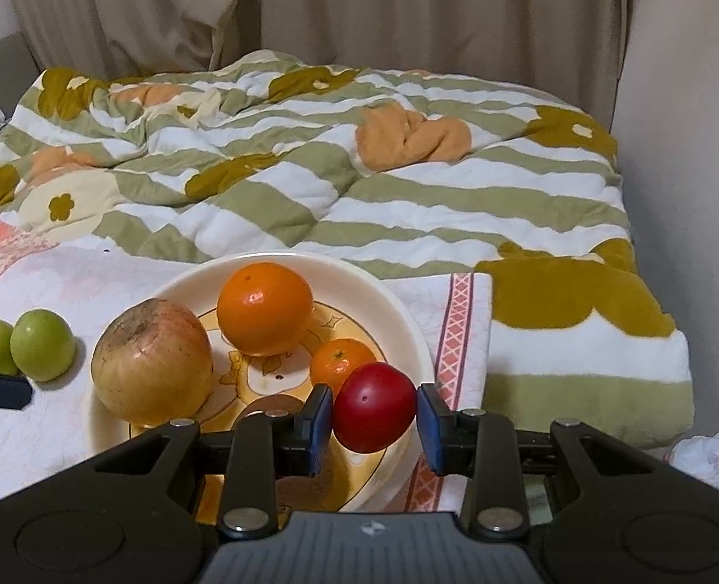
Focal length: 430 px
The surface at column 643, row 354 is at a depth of 342 mm.
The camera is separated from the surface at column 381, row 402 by 136 mm.
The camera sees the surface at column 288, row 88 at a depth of 1030 mm.
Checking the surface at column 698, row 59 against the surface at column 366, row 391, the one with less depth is the surface at column 366, row 391.
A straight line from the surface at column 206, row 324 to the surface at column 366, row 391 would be 181 mm long.
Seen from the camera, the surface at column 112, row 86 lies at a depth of 1098 mm.
